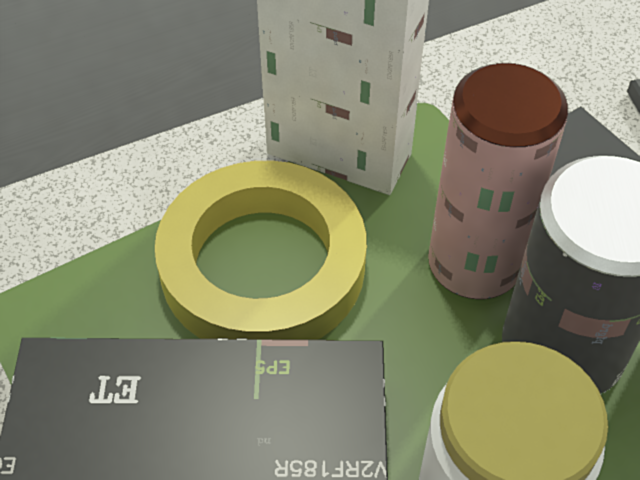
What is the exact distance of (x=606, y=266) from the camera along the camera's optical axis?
1.360 ft

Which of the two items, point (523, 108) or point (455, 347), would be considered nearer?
point (523, 108)

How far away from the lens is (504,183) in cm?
46.1

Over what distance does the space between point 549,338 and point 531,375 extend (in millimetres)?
70

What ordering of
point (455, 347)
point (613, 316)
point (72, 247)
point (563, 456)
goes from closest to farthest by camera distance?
point (563, 456), point (613, 316), point (455, 347), point (72, 247)

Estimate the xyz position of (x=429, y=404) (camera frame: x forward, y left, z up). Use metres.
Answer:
(0.509, -0.056, -0.085)

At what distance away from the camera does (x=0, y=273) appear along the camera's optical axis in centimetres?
55.7

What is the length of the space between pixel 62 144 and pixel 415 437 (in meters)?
0.646

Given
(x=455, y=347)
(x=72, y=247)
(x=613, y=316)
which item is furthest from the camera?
(x=72, y=247)

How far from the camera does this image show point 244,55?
3.436 feet

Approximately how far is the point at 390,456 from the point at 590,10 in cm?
36.5

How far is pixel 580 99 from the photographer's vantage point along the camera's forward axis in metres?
0.637

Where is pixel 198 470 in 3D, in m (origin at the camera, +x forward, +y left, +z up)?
(0.448, 0.055, -0.104)

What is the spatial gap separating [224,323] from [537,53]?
0.299m

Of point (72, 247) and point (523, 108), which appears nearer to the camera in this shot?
point (523, 108)

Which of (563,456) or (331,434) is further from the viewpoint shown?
(331,434)

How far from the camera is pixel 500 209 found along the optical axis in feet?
1.566

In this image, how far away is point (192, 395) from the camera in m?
0.470

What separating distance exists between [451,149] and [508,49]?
0.222 m

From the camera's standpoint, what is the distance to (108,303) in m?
0.545

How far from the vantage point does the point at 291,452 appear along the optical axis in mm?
453

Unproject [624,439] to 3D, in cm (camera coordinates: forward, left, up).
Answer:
(49.8, -15.3, -10.0)
